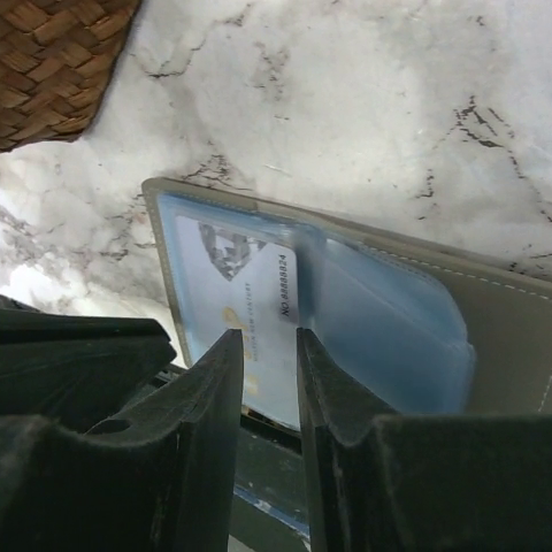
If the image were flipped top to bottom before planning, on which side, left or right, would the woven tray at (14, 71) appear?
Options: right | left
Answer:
left
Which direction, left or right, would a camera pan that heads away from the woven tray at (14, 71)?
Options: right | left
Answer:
right
